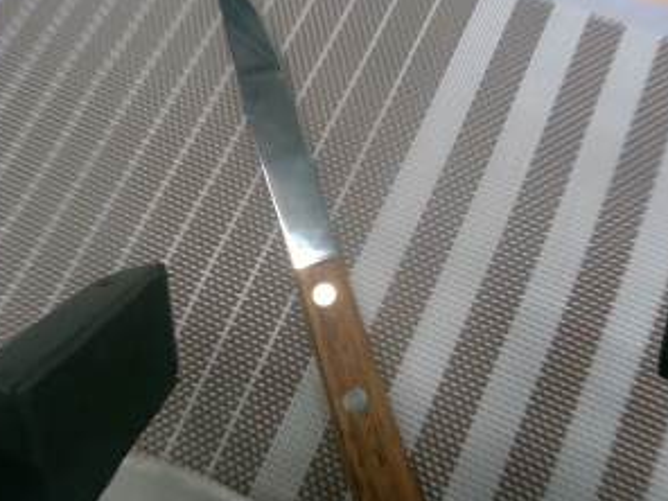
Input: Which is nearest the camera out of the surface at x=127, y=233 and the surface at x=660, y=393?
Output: I'd say the surface at x=660, y=393.
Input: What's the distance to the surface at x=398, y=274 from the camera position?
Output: Its depth is about 135 mm.
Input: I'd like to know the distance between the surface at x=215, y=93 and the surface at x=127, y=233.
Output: About 50 mm.
